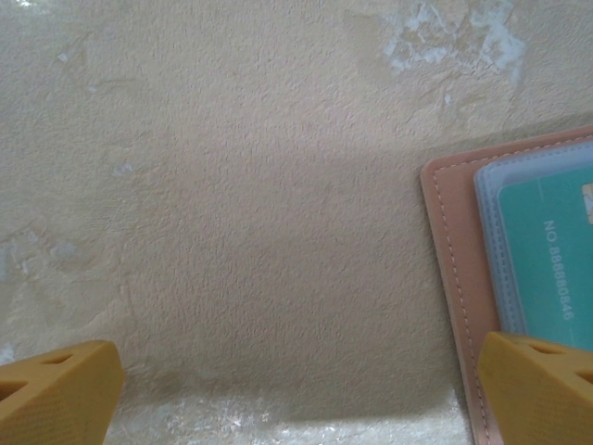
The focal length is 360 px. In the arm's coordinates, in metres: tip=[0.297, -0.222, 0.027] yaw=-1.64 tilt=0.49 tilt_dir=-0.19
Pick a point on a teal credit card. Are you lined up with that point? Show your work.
Teal credit card: pixel (547, 210)
Going straight down, the gripper lands at: (293, 339)
Gap right in the picture: about 0.067 m
Gap up in the picture: about 0.038 m
Picture right, in the arm's axes = (cos(yaw), sin(yaw)) = (cos(-1.64), sin(-1.64)) = (-0.069, -0.998)
Picture up, in the arm's axes = (-sin(yaw), cos(yaw)) = (0.998, -0.069)
Move = gap right * picture right + gap up * picture up = 0.067 * (-0.069, -0.998) + 0.038 * (0.998, -0.069) = (0.033, -0.069) m
New position = tip + move = (0.297, -0.222) + (0.033, -0.069) = (0.330, -0.291) m
Distance to move = sqrt(0.033^2 + (-0.069)^2) = 0.076 m
Lined up (within 0.02 m)? 0.076 >= 0.02, so no
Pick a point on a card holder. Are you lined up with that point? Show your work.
Card holder: pixel (447, 176)
Going straight down, the gripper lands at: (293, 339)
Gap right in the picture: about 0.045 m
Gap up in the picture: about 0.047 m
Picture right, in the arm's axes = (cos(yaw), sin(yaw)) = (cos(-1.64), sin(-1.64)) = (-0.069, -0.998)
Picture up, in the arm's axes = (-sin(yaw), cos(yaw)) = (0.998, -0.069)
Move = gap right * picture right + gap up * picture up = 0.045 * (-0.069, -0.998) + 0.047 * (0.998, -0.069) = (0.044, -0.048) m
New position = tip + move = (0.297, -0.222) + (0.044, -0.048) = (0.341, -0.270) m
Distance to move = sqrt(0.044^2 + (-0.048)^2) = 0.065 m
Lined up (within 0.02 m)? 0.065 >= 0.02, so no
